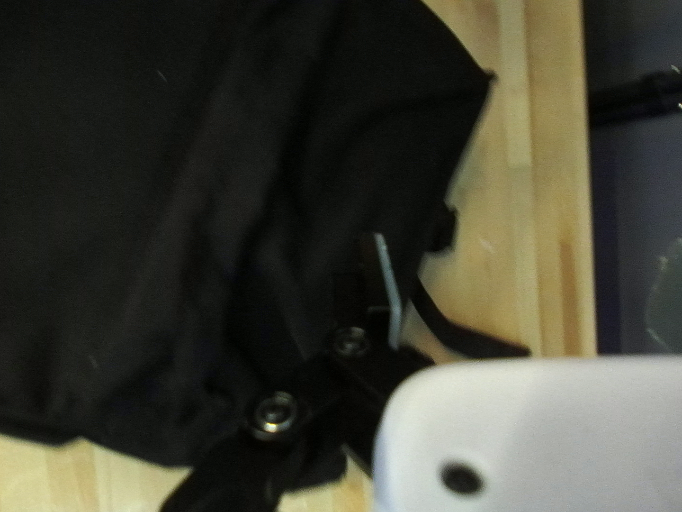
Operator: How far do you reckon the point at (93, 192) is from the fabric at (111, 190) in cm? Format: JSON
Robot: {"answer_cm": 1.0}
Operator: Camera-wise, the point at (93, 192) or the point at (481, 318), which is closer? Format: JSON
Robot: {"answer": "point at (93, 192)"}
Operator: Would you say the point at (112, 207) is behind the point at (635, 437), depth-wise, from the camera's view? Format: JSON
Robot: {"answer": true}
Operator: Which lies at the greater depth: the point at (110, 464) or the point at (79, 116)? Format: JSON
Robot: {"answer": "point at (110, 464)"}
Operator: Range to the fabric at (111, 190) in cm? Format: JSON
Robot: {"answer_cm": 29.1}
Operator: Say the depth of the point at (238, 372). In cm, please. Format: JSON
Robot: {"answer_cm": 30.9}
